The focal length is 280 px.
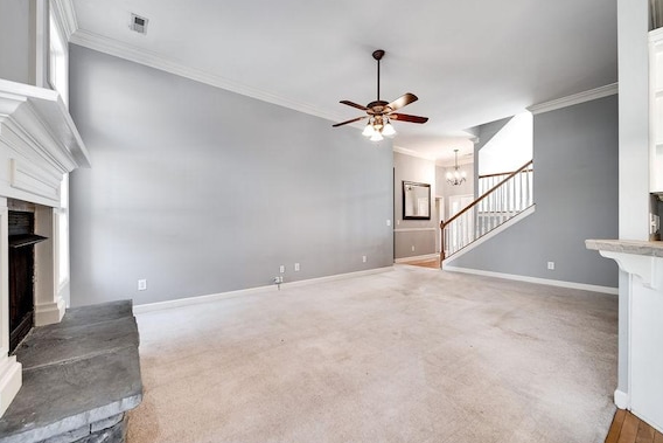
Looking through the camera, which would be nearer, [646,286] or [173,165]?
[646,286]

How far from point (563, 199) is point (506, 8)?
11.0 feet

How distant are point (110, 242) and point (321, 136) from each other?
3.43 meters

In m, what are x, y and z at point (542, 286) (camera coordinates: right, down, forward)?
(3.32, 1.05, 4.69)

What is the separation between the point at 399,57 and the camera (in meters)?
3.39

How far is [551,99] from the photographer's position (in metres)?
4.75

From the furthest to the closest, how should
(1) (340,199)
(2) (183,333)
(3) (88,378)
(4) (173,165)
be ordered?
(1) (340,199)
(4) (173,165)
(2) (183,333)
(3) (88,378)

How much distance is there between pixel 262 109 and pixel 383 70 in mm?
1770

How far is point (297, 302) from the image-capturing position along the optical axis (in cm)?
365

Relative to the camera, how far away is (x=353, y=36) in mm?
2965

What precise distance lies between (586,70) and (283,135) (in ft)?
13.5

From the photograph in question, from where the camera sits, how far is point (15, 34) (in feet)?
4.48

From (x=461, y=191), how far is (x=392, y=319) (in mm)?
7457

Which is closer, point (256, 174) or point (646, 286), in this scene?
point (646, 286)

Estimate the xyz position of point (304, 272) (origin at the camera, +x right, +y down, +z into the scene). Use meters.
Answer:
(-0.48, 0.85, 4.57)

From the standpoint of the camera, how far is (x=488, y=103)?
189 inches

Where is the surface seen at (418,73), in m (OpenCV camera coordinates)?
(1.11, -1.94, 3.77)

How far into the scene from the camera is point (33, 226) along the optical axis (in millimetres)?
1650

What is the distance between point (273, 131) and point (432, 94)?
2492 mm

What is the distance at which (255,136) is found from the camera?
401cm

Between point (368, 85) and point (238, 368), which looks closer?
point (238, 368)

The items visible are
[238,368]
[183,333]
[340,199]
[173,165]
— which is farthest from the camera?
[340,199]

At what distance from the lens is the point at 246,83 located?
3.81m
